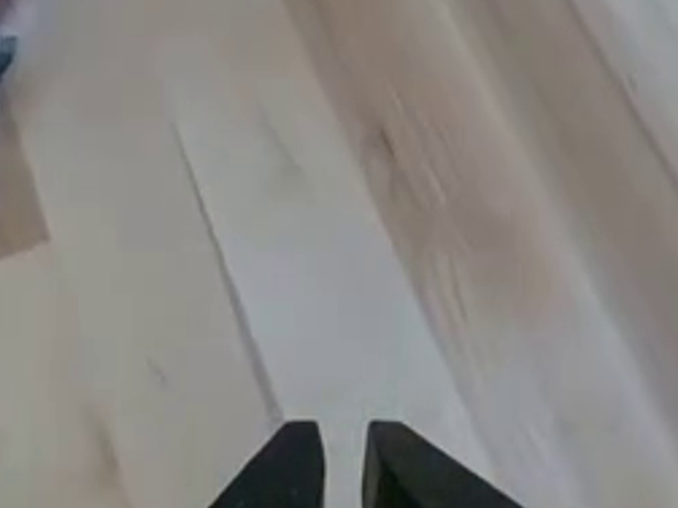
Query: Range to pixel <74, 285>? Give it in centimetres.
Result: approximately 23.4 centimetres
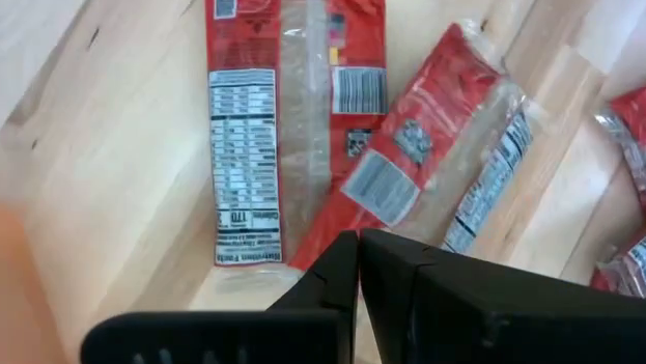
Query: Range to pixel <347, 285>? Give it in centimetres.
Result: approximately 6.7 centimetres
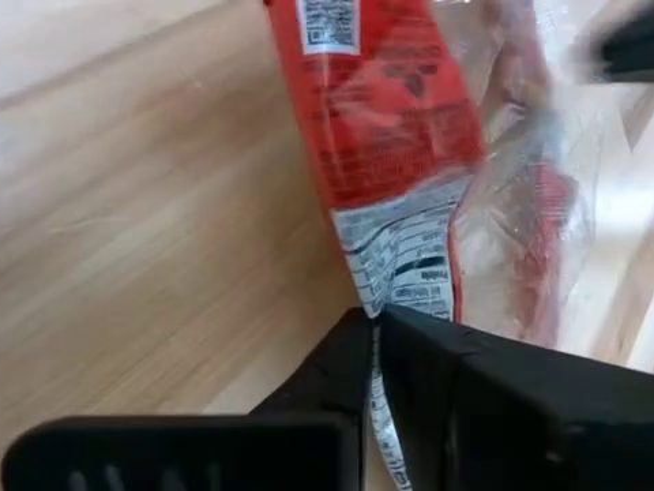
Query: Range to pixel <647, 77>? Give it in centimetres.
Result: approximately 11.3 centimetres
